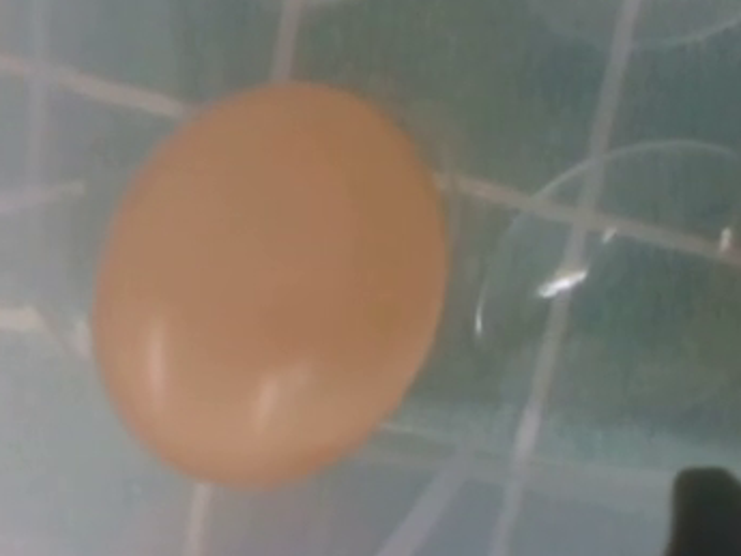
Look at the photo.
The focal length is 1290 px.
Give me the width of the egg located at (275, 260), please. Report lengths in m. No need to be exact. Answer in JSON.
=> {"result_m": 0.04}
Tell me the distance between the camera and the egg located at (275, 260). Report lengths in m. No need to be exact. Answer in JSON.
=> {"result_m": 0.16}
